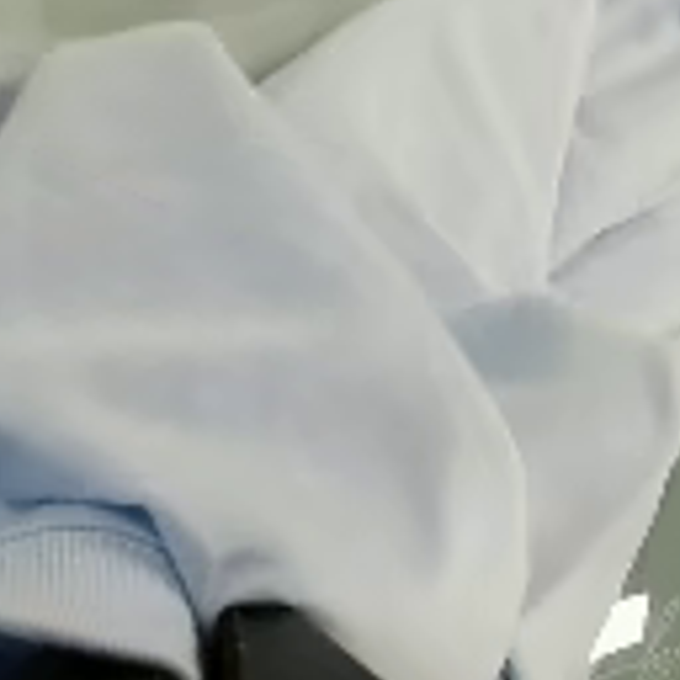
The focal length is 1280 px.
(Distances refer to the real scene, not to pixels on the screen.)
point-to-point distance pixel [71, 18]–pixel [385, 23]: 92 millimeters
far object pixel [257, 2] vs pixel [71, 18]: pixel [257, 2]
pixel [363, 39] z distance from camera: 301 millimeters
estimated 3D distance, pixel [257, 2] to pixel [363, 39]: 33 millimeters
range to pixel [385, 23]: 306 millimeters
